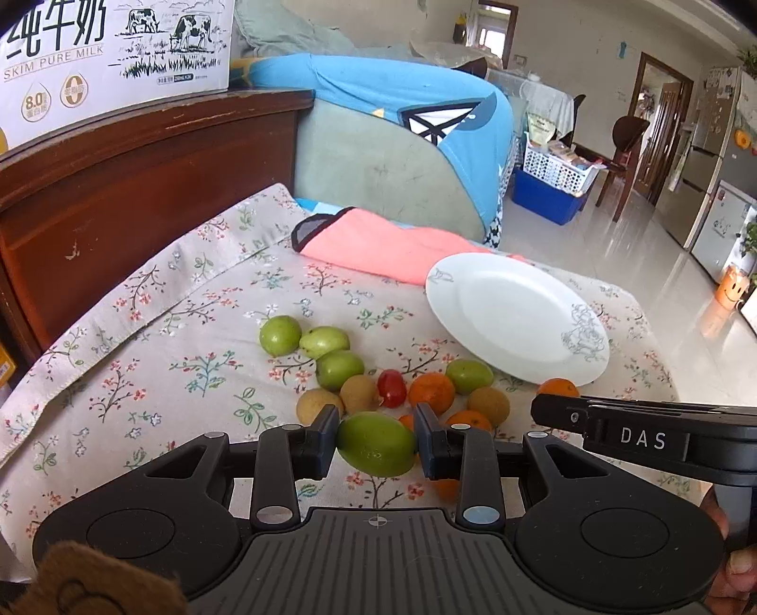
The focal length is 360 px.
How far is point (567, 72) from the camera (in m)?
3.110
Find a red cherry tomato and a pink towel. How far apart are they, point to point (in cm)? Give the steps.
Red cherry tomato: at (392, 389), depth ≈ 23.8 cm
Pink towel: at (353, 238), depth ≈ 38.1 cm
Offset across the image ≈ 14.5 cm
Depth offset = 38.1 − 23.8 = 14.3 cm
Straight-line distance = √(offset across the image² + depth offset²) = √(14.5² + 14.3²) = 20.4 cm
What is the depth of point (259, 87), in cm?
43.7
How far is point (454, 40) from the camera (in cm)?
220.3
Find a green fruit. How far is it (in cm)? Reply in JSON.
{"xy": [374, 443], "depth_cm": 12.5}
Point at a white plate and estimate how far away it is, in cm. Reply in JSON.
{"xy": [516, 317], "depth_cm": 34.5}
